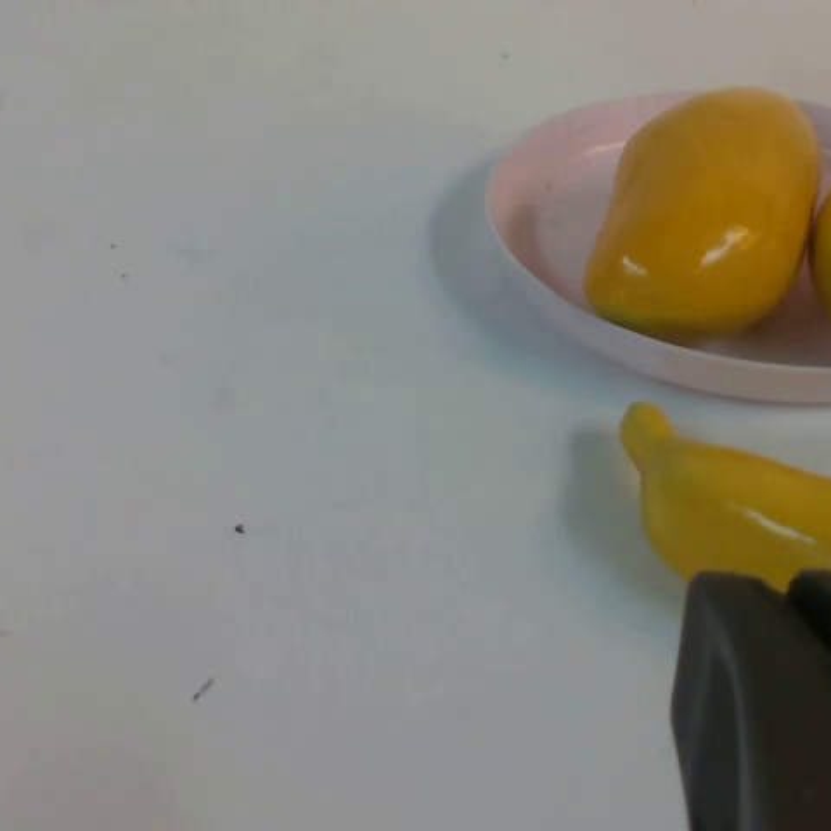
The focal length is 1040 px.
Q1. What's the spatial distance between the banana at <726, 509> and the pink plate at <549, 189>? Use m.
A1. 0.197 m

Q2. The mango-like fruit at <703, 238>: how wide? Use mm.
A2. 60 mm

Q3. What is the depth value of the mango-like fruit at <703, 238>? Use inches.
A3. 12.1 in

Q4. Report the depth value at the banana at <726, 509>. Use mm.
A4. 246 mm

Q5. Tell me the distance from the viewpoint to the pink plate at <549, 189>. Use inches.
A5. 16.1 in

